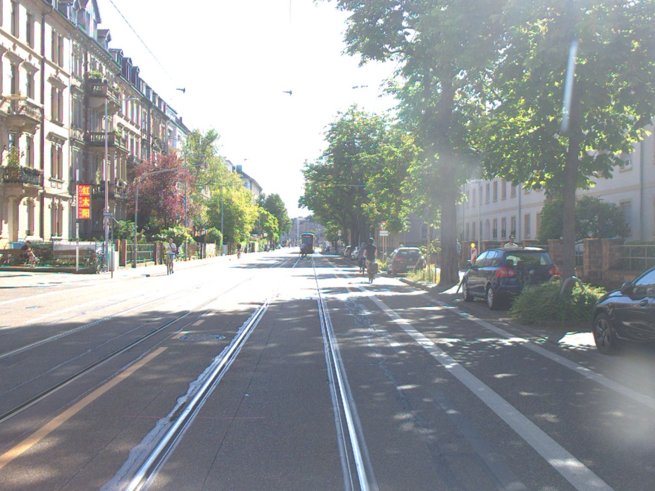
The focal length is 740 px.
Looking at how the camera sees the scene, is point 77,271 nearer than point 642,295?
No

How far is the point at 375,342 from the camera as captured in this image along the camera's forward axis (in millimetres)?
11327

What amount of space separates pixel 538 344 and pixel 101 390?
7.16m

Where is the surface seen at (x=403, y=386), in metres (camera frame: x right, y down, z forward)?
(0.82, 1.45, 7.92)

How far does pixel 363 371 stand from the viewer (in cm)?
880

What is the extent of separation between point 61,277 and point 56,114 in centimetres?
1952

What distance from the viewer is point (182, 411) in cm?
691

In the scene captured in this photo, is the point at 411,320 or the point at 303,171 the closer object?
the point at 411,320

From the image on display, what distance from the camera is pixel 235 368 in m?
9.05

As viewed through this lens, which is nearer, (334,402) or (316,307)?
(334,402)

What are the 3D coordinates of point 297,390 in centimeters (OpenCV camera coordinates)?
(-31, 143, 764)

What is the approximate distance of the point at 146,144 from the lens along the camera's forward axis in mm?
74941

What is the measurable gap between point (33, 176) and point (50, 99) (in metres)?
7.44

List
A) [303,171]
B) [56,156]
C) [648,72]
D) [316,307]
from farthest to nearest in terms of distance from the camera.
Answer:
[303,171] → [56,156] → [316,307] → [648,72]

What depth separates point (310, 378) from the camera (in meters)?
8.29

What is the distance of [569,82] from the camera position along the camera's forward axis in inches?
579

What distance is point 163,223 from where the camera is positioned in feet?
231

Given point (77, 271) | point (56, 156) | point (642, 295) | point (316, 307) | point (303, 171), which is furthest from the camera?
point (303, 171)

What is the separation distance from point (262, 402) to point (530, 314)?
9463mm

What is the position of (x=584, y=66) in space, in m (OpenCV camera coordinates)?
(4.74, -3.15, 13.58)

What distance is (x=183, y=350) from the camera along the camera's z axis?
34.2 ft

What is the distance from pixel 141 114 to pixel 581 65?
63374 mm

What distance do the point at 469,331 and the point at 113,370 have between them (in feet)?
23.0
